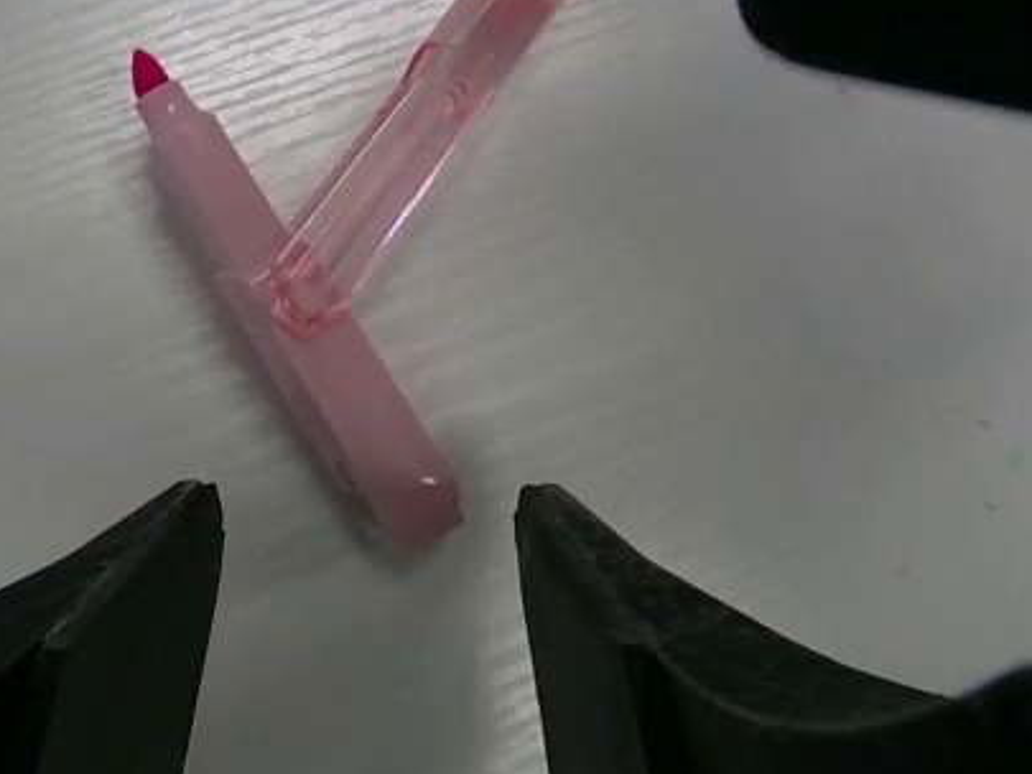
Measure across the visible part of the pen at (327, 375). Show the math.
Real size ≈ 7.7 cm
Endpoints: (133, 74), (436, 542)
Size in pixels = √((436 - 133)² + (542 - 74)²) = 558 px
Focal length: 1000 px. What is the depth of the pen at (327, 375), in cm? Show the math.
Distance from the camera = focal length × real size / size in pixels = 1000 × 7.7 / 558 = 13.8 cm
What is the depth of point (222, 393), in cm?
15.3
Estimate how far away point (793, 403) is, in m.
0.17
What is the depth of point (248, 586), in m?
0.15
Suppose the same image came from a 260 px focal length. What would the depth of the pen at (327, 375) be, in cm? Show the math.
Distance from the camera = focal length × real size / size in pixels = 260 × 7.7 / 558 = 3.6 cm
